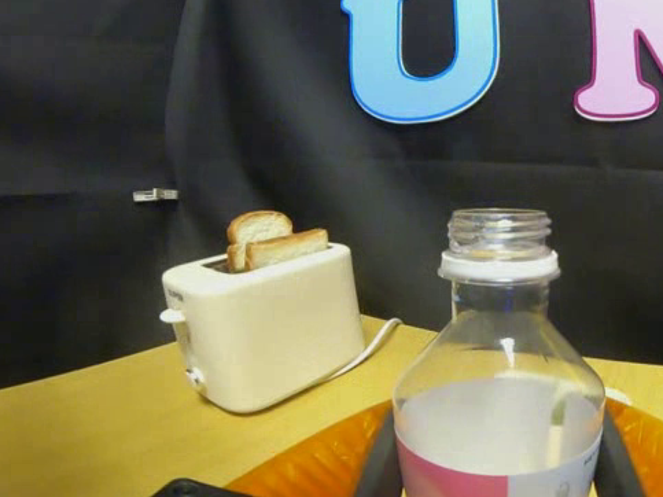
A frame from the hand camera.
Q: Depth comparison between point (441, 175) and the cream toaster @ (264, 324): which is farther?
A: Comparing the cream toaster @ (264, 324) and point (441, 175), the more distant object is point (441, 175).
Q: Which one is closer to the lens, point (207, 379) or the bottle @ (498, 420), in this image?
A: From the camera's viewpoint, the closer of point (207, 379) and the bottle @ (498, 420) is the bottle @ (498, 420).
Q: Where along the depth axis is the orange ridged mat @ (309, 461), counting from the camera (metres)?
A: From the lens, the orange ridged mat @ (309, 461) is about 0.112 m away.
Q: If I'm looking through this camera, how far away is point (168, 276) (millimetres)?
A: The distance between the lens and point (168, 276) is 450 mm.
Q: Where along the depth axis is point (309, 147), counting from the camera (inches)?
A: The camera sees point (309, 147) at a depth of 31.6 in.
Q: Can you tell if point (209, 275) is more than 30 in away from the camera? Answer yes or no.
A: no
